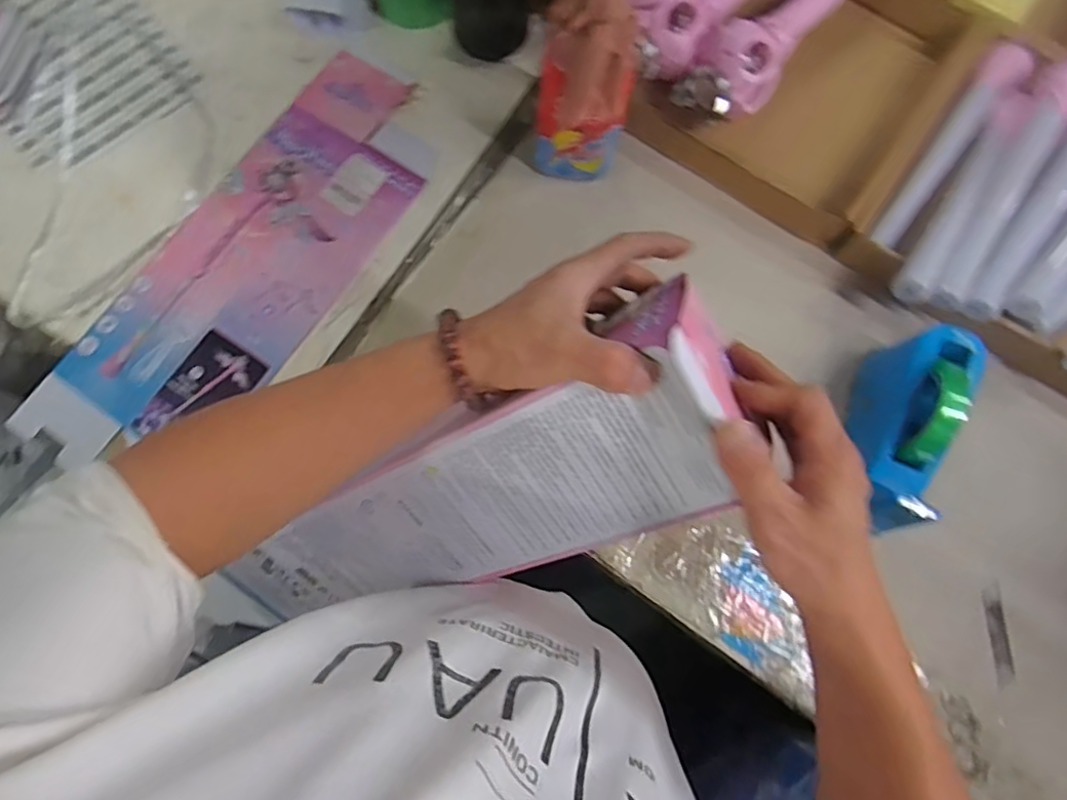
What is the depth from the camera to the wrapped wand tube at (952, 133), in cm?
67.2
